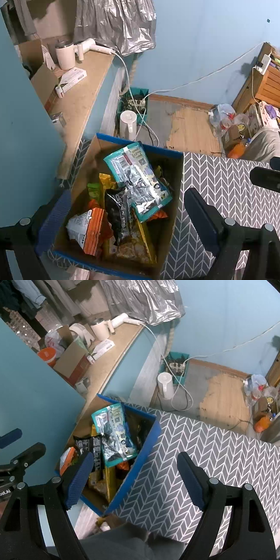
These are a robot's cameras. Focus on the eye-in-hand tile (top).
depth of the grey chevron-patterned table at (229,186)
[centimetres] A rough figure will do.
43
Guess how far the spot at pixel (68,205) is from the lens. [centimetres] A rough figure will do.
9
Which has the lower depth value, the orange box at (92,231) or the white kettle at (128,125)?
orange box
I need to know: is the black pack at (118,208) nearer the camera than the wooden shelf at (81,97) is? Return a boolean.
true
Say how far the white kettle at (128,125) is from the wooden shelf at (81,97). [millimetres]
543
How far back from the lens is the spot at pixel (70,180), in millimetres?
397
